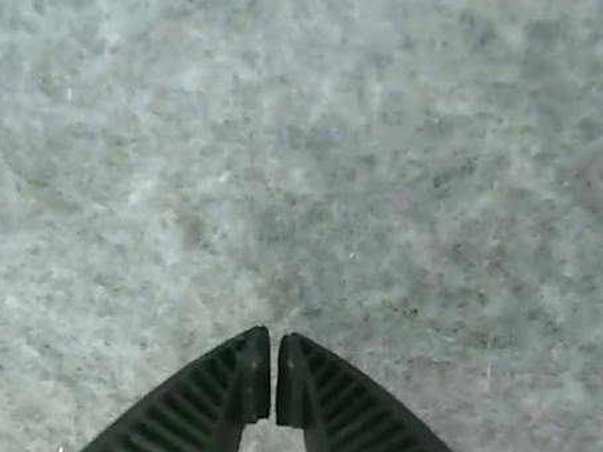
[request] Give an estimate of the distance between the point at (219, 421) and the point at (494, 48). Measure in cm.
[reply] 8.9cm
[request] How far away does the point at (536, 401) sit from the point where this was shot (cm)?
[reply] 13.3cm
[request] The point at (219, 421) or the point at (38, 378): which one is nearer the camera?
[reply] the point at (219, 421)
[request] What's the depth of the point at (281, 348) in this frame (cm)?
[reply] 12.5cm
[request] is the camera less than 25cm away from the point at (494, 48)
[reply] yes
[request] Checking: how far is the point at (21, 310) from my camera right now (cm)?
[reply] 13.1cm
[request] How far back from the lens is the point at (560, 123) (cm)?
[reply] 12.3cm
